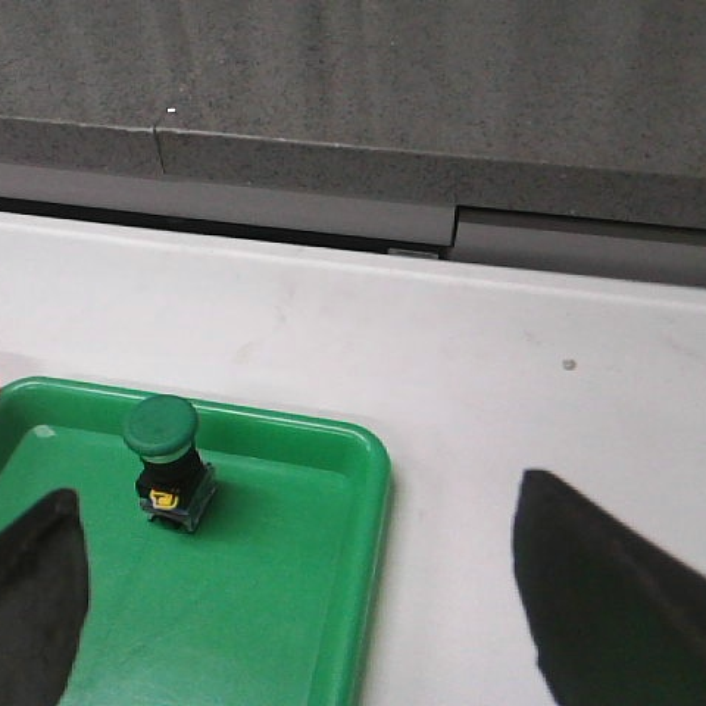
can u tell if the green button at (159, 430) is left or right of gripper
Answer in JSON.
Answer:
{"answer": "left"}
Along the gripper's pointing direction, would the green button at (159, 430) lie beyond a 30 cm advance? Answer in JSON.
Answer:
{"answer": false}
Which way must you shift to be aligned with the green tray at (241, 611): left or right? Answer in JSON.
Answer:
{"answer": "left"}
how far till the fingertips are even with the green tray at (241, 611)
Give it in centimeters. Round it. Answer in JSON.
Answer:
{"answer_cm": 21}
